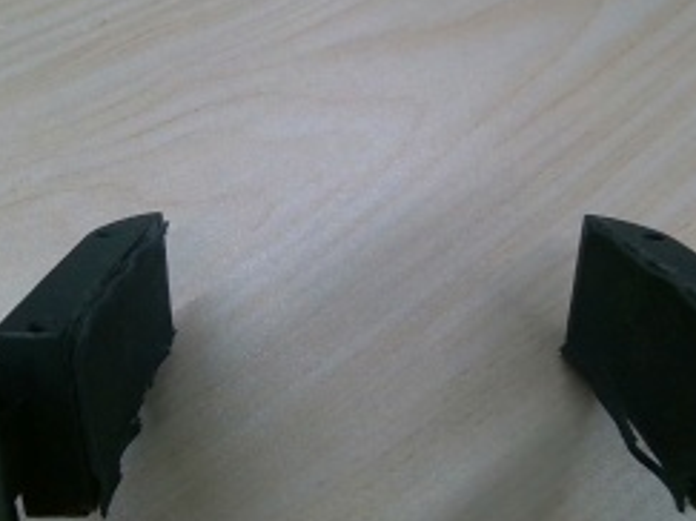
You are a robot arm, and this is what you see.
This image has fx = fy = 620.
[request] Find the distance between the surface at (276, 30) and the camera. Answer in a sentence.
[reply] Its depth is about 139 mm.
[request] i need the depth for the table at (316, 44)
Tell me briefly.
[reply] Somewhere near 137 mm.
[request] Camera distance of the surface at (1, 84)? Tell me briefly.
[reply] About 129 mm from the camera.
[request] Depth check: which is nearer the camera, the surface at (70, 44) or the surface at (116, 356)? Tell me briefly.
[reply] The surface at (116, 356), it seems.
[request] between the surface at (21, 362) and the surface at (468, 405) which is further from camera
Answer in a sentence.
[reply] The surface at (468, 405) is the farther one.
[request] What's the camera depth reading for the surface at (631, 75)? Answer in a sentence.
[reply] That's 137 mm.
